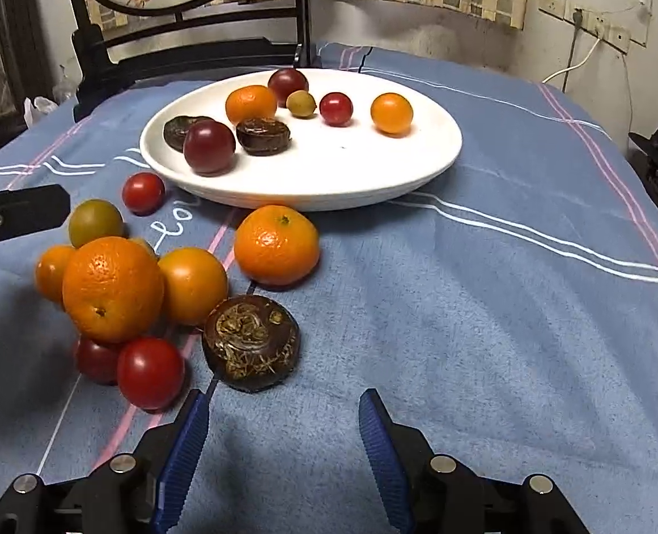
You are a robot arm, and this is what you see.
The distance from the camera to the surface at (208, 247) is 19.7 cm.
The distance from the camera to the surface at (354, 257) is 19.4 cm.
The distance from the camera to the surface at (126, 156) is 26.7 cm.
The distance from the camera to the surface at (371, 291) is 17.9 cm.
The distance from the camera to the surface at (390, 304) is 17.4 cm.
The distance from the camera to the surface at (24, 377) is 12.9 cm.
